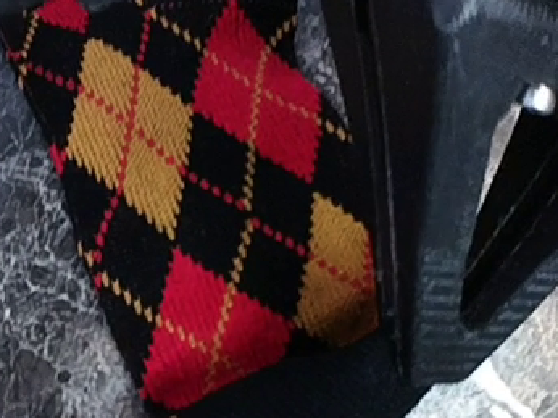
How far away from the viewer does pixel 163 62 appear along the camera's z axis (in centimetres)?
14.8

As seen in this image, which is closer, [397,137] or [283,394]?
[397,137]

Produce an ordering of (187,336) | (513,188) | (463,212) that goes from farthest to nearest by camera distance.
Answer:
(187,336), (513,188), (463,212)

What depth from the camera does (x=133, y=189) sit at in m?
0.137

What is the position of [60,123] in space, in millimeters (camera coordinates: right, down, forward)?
(-57, -23, 138)

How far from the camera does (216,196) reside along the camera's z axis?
141 millimetres

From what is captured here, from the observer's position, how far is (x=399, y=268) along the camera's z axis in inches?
3.77

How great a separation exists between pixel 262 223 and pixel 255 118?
0.095 ft

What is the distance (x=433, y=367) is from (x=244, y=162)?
71mm

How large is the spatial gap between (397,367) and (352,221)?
1.85 inches

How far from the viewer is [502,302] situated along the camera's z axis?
0.322 ft

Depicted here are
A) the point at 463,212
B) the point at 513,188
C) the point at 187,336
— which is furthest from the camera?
the point at 187,336

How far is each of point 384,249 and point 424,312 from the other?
14 millimetres

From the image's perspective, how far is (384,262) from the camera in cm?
10.1

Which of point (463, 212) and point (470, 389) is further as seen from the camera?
point (470, 389)

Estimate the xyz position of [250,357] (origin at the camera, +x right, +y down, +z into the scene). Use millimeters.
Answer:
(-7, 35, 129)

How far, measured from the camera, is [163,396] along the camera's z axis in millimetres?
124

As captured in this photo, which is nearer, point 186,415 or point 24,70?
point 186,415

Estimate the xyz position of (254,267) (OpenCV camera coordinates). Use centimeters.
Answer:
(-0.6, 1.4, 13.7)

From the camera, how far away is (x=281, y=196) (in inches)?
5.64

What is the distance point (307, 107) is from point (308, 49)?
24 mm

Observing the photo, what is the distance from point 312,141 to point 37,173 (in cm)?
7.4

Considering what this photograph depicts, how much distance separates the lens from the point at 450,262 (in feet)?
0.290
